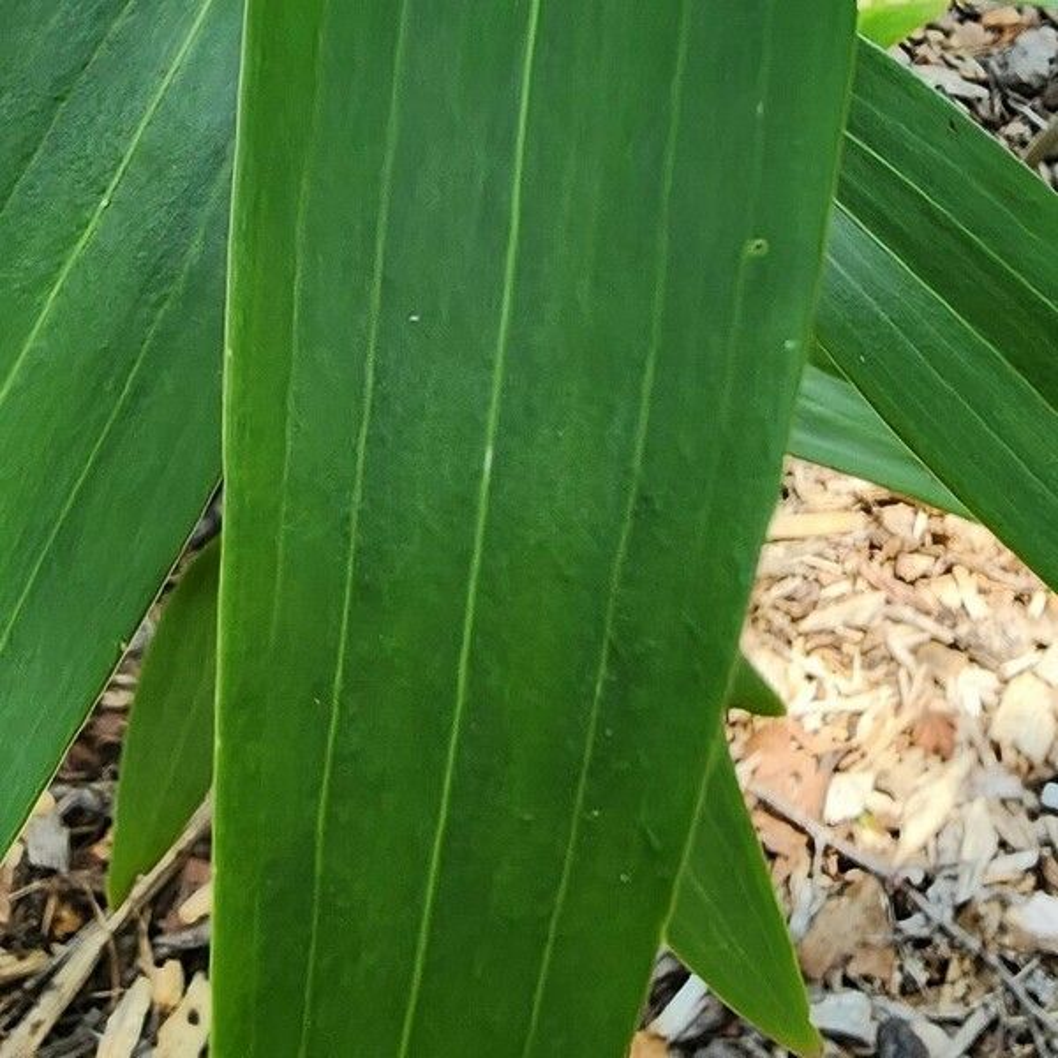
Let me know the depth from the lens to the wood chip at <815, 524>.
80.4 cm

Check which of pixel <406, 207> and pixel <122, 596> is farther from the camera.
pixel <122, 596>

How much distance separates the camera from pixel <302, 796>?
38.3 cm

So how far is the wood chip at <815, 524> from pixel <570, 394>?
44.1 cm

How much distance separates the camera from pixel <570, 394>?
37.6 cm

